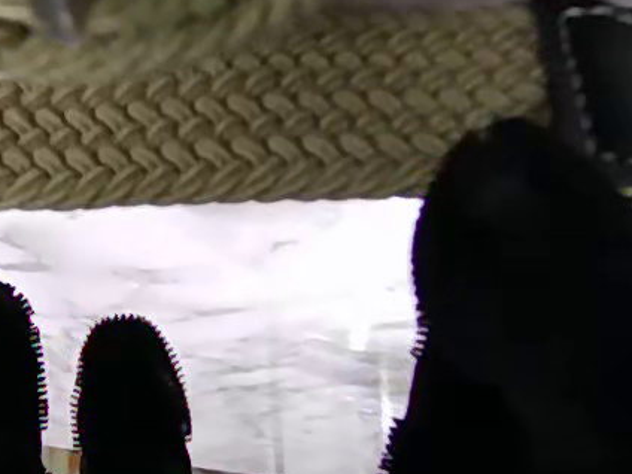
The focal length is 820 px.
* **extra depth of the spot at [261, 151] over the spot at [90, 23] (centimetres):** 2.7
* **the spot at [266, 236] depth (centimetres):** 20.7
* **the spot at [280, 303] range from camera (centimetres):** 26.2
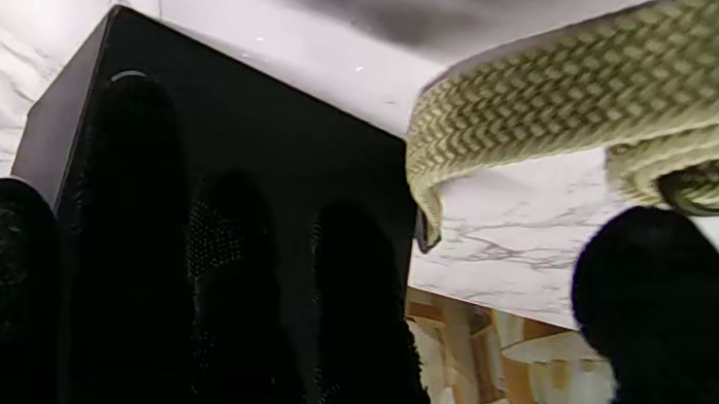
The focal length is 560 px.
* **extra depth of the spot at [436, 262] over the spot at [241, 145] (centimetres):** 30.5
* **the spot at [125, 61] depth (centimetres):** 16.6
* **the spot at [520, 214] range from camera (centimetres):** 32.8
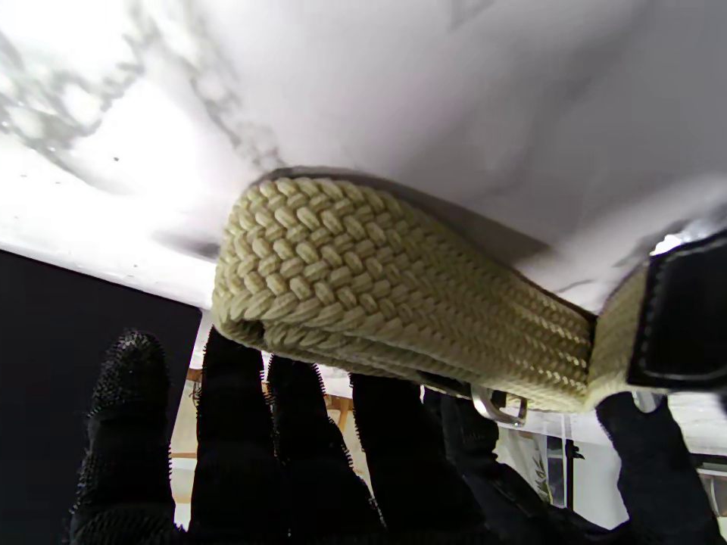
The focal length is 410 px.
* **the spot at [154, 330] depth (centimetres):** 19.8
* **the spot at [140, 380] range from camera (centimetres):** 9.3
